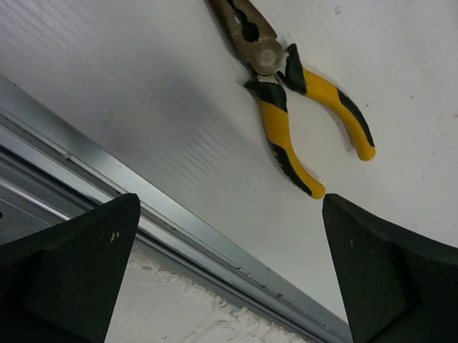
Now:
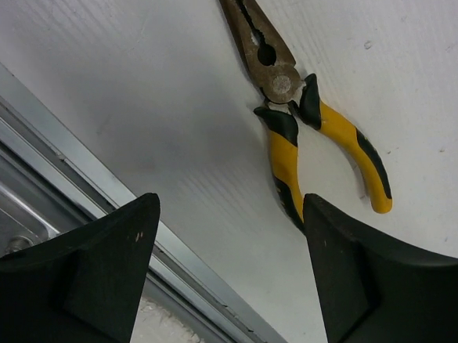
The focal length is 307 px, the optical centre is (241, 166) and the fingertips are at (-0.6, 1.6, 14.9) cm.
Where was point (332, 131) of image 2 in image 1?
[316, 94]
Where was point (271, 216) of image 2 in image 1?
[271, 178]
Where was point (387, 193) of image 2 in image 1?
[370, 142]
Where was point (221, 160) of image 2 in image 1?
[220, 135]
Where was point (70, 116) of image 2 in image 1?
[73, 116]
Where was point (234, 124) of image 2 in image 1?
[227, 100]
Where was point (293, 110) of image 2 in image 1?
[279, 79]
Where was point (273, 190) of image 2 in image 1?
[270, 155]
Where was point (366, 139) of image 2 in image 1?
[346, 96]
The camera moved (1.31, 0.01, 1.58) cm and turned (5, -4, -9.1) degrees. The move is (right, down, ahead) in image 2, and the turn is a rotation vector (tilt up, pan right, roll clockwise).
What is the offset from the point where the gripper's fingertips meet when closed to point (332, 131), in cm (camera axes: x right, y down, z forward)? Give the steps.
Match in image 1: (316, 94)
Lens distortion: small
Corrected for the turn = (316, 94) rotated by (-5, 4, 9.1) degrees = (346, 135)
Disparity in x = 346 - 332 = 14 px
Pixels from centre = 346 - 241 = 105 px
Depth = (focal length · move right - pixels from centre · move ahead) / disparity = (307 · 1.31 - 105 · 1.58) / 14 = (402.17 - 165.9) / 14 = 236.27 / 14 = 16.9 cm
Right of the camera = (x - centre x) · depth / focal length = (332 - 241) · 16.9 / 307 = 5.0 cm
Down from the camera = (y - centre y) · depth / focal length = (131 - 166) · 16.9 / 307 = -1.9 cm
From the fingertips = (right, down, depth) - fingertips = (5.0, -1.9, 16.9) - (-0.6, 1.6, 14.9) = (5.6, -3.5, 2.0) cm
Between the fingers? no
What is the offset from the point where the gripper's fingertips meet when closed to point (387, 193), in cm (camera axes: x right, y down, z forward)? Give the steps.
Match in image 1: (370, 142)
Lens distortion: small
Corrected for the turn = (370, 142) rotated by (-5, 4, 9.1) degrees = (396, 191)
Disparity in x = 396 - 387 = 9 px, too small to triangulate
Estimated depth ≈ 18.1 cm
Right of the camera = (x - centre x) · depth / focal length = (387 - 241) · 18.1 / 307 = 8.6 cm
Down from the camera = (y - centre y) · depth / focal length = (193 - 166) · 18.1 / 307 = 1.6 cm
From the fingertips = (right, down, depth) - fingertips = (8.6, 1.6, 18.1) - (-0.6, 1.6, 14.9) = (9.2, 0.0, 3.2) cm
Between the fingers? no
